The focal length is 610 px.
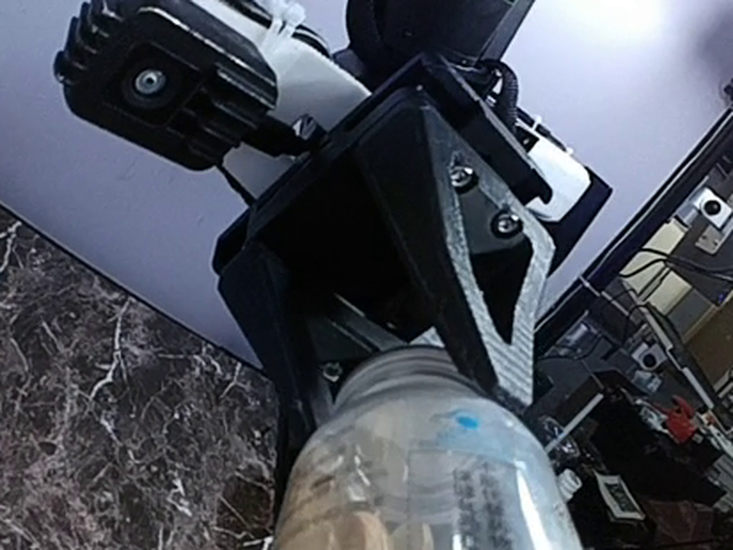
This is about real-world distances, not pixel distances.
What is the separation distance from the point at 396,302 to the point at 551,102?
639 mm

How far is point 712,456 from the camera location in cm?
348.7

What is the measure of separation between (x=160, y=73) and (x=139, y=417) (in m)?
0.525

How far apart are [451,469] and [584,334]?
88.0 cm

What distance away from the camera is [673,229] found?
2.717ft

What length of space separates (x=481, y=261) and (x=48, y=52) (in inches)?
28.07

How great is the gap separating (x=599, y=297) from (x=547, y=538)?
2.792ft

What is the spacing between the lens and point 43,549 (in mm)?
398

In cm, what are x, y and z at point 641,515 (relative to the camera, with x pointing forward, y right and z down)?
(298.3, 151.5, 135.8)

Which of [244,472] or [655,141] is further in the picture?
[655,141]

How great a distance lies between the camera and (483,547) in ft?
0.220

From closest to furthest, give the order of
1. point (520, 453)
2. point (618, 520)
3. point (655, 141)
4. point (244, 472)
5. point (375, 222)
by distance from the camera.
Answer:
point (520, 453) < point (375, 222) < point (244, 472) < point (655, 141) < point (618, 520)

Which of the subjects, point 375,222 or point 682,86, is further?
point 682,86

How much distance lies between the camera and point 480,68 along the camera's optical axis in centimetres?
23.7

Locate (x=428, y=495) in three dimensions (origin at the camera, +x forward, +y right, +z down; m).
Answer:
(0.075, 0.008, 0.029)

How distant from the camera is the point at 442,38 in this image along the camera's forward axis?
0.727ft

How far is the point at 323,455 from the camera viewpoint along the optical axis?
0.091 meters

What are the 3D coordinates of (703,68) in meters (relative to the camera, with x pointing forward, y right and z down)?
(0.736, 0.474, -0.294)

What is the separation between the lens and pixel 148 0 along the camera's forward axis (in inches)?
4.95

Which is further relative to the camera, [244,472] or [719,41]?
[719,41]

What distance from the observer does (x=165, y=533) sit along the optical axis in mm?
498

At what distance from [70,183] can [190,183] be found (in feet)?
0.555

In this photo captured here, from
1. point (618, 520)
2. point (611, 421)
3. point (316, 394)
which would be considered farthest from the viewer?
point (611, 421)
